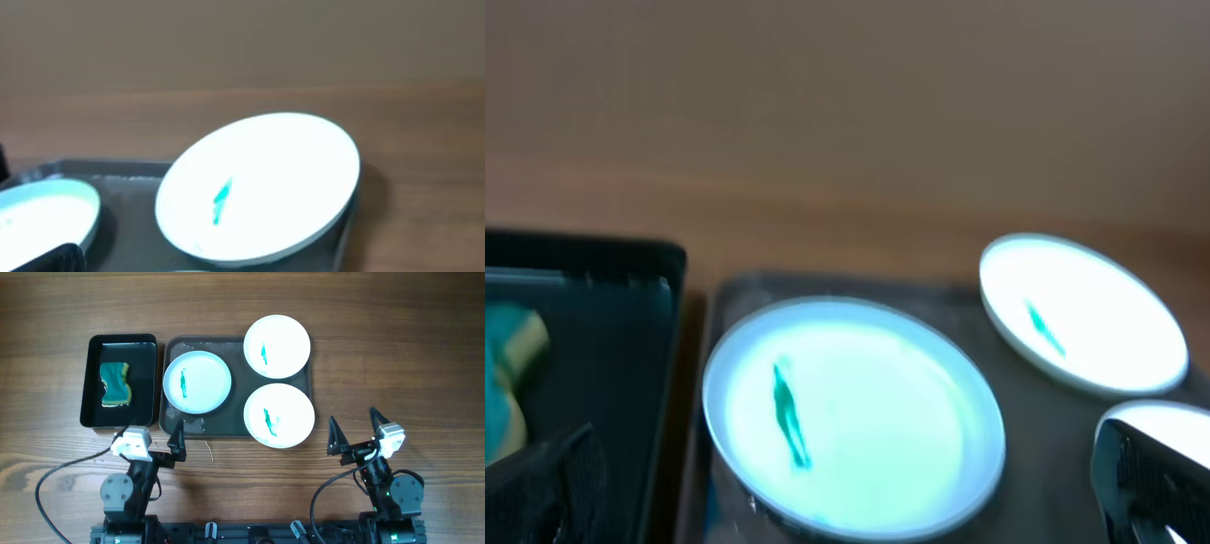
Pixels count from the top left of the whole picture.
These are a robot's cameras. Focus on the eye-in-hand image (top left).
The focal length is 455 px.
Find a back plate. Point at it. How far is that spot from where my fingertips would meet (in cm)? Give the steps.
Where the fingertips would meet: at (305, 266), depth ≈ 9.5 cm
Back plate: at (259, 187), depth ≈ 42.6 cm
Forward = object depth − fingertip depth = 42.6 − 9.5 = 33.1 cm
Right of the fingertips ≈ -4.4 cm
Down from the fingertips ≈ 4.7 cm
Distance = √(forward² + right² + down²) = √(33.1² + (-4.4)² + 4.7²) = 33.7 cm
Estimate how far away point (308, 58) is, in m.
0.643
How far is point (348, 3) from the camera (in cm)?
59.3
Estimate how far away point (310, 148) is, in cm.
44.6
